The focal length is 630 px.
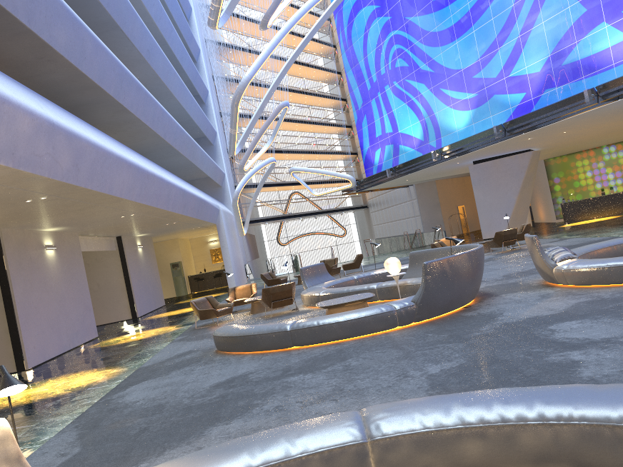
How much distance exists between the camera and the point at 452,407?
423 centimetres

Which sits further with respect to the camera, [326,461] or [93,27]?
[93,27]

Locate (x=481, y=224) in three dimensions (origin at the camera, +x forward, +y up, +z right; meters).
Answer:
(33.09, 0.46, 8.81)

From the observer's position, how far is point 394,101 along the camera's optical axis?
3594 centimetres

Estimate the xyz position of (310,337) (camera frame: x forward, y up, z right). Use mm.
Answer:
(10191, -1676, -18)

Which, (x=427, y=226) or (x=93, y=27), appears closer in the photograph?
(x=93, y=27)

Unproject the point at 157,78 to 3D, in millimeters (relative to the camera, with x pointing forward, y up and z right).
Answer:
(25032, 6128, -6103)

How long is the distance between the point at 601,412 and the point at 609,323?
177 inches

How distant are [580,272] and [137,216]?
12951 mm

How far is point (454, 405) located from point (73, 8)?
16.7m

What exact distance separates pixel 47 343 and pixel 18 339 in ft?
4.74

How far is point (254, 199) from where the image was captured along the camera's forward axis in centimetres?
3562

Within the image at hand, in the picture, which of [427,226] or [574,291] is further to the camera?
[427,226]

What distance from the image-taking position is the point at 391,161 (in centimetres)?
3750

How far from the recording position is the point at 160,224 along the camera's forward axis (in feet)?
79.5

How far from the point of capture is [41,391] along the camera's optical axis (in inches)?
442

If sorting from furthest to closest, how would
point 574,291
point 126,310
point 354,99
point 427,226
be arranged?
point 427,226, point 354,99, point 126,310, point 574,291

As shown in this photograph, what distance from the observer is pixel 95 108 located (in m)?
18.4

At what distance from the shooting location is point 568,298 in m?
10.1

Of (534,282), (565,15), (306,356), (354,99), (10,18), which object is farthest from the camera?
(354,99)

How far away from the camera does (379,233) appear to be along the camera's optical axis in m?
57.9

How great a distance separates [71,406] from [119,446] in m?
3.19

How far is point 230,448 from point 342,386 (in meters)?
3.08
